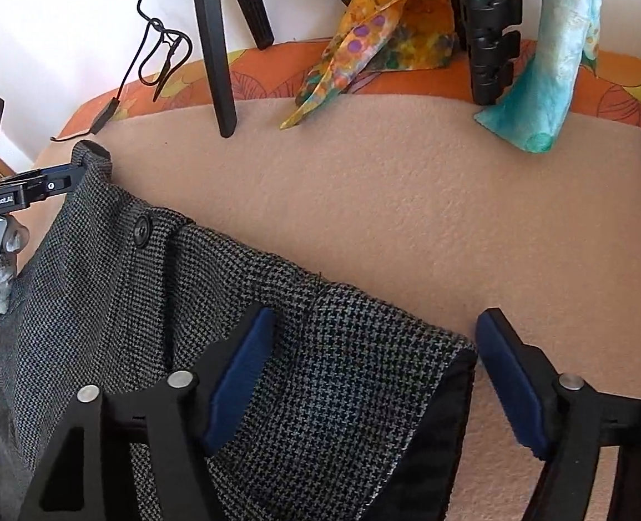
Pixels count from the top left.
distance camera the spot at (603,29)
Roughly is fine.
5 inches
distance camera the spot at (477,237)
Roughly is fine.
5 inches
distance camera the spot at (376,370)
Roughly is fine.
4 inches
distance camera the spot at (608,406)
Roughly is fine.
2 inches
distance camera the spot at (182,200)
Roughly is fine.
8 inches
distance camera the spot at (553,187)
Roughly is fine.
5 inches
